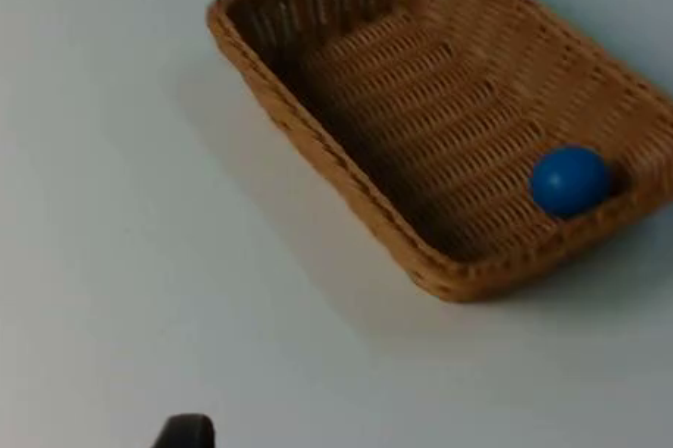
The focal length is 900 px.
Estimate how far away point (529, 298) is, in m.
0.517
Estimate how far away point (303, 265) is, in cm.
53.8
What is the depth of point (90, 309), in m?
0.521
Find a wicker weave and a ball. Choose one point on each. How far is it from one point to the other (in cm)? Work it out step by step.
Wicker weave: pixel (422, 82), depth ≈ 63.0 cm
Ball: pixel (569, 185), depth ≈ 51.6 cm
Offset across the image ≈ 9.8 cm
Depth offset = 63.0 − 51.6 = 11.4 cm
Straight-line distance = √(offset across the image² + depth offset²) = √(9.8² + 11.4²) = 15.0 cm
